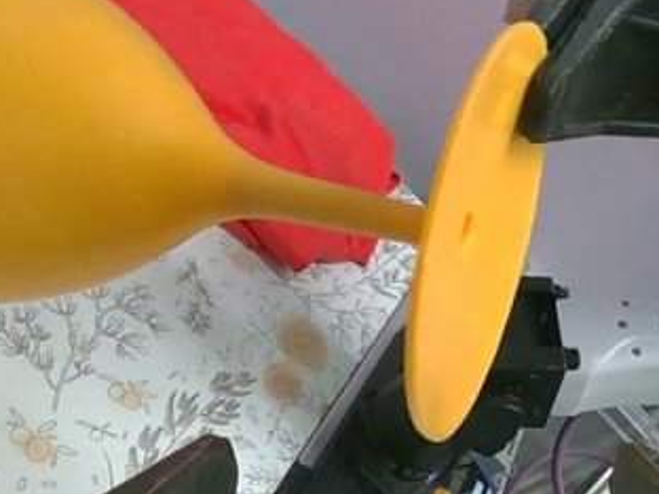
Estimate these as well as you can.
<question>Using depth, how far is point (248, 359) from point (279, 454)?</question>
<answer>6.3 cm</answer>
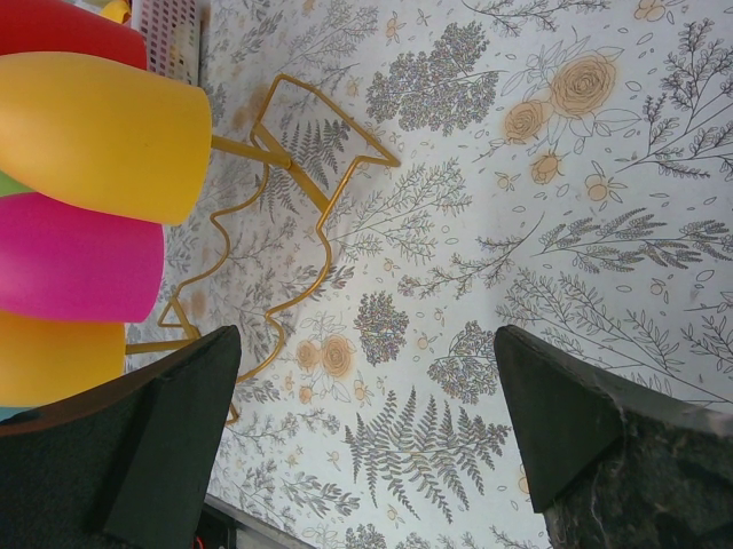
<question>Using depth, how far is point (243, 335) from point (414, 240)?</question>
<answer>25.4 cm</answer>
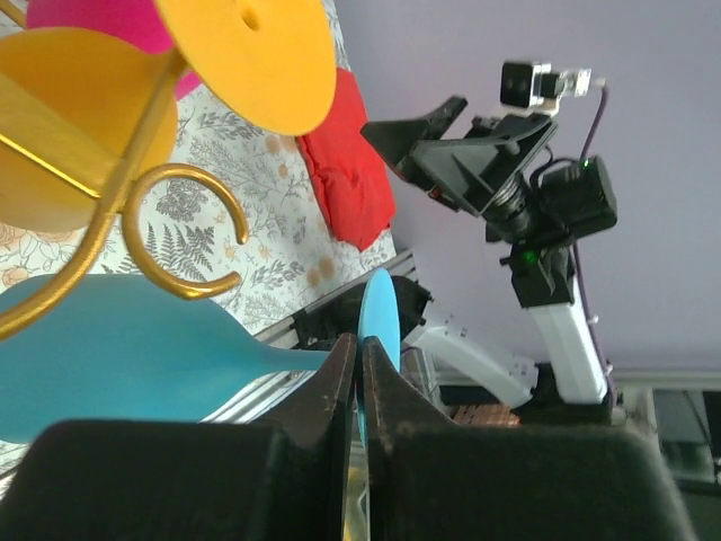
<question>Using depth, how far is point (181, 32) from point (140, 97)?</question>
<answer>7.3 cm</answer>
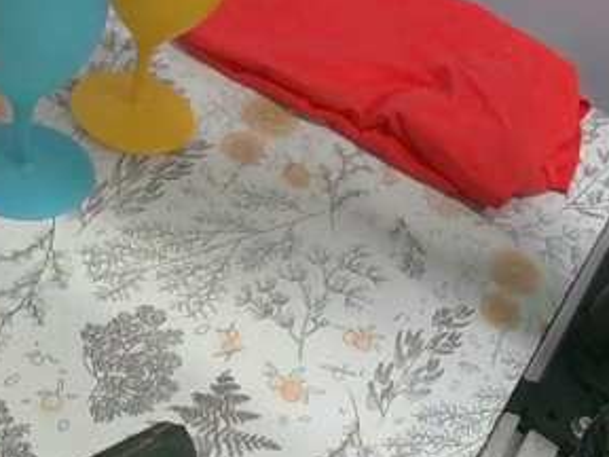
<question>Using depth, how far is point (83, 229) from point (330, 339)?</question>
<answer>15.4 cm</answer>
